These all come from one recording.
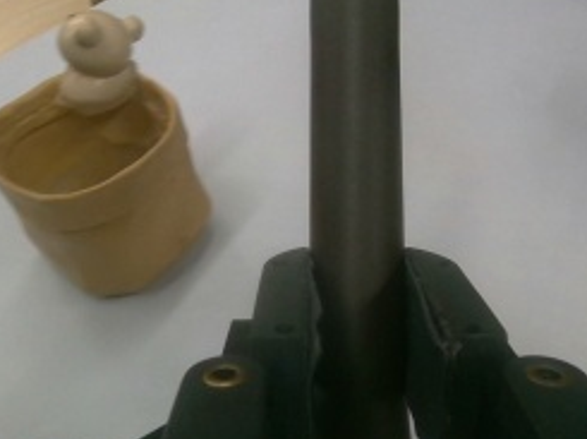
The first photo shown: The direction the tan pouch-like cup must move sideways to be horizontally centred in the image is right.
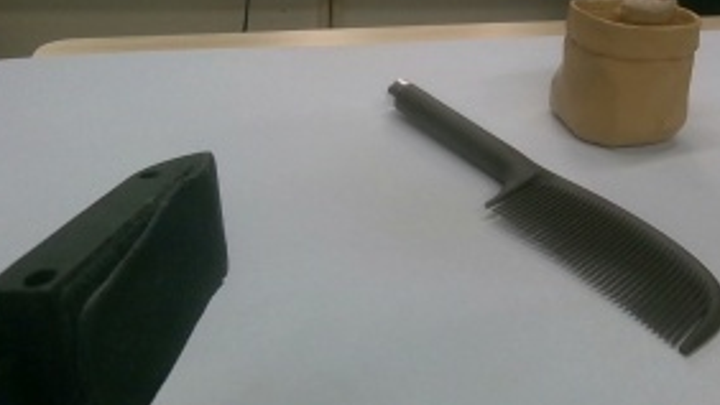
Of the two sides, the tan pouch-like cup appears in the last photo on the right.
